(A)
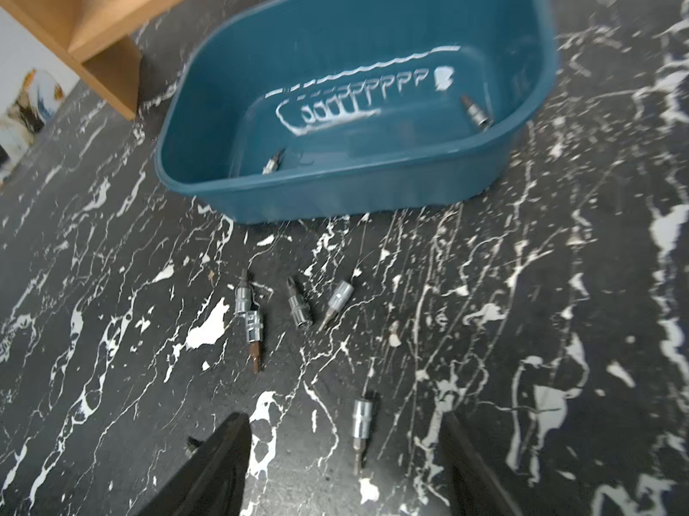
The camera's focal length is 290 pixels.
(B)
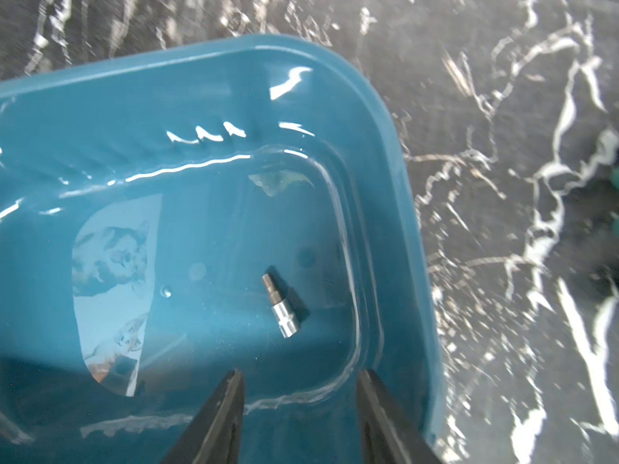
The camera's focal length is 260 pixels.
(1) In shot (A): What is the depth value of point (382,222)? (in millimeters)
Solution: 207
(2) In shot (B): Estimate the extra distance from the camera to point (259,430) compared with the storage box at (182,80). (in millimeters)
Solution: 31
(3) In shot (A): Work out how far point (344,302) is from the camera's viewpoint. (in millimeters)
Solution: 187
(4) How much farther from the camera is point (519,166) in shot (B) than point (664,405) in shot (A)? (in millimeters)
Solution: 34
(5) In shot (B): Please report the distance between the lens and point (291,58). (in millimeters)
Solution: 108
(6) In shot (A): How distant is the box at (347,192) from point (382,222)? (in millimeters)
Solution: 41
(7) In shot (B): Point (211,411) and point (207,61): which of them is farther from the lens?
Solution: point (207,61)
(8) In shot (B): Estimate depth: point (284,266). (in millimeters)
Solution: 152
